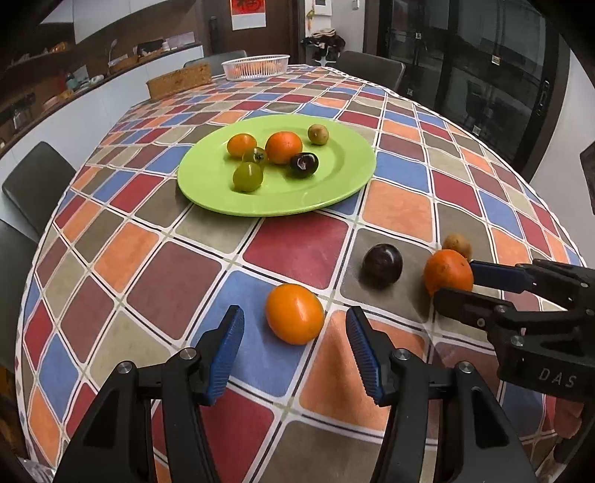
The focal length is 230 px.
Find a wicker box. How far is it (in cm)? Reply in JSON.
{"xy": [179, 79], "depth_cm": 58.0}
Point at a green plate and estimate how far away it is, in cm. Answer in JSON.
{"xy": [334, 185], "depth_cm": 19.2}
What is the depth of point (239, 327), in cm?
11.2
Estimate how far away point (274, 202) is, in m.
0.179
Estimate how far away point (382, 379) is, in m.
0.068
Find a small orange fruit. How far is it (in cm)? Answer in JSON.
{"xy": [295, 313], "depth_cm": 11.6}
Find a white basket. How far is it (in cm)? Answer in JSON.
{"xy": [256, 67], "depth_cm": 59.5}
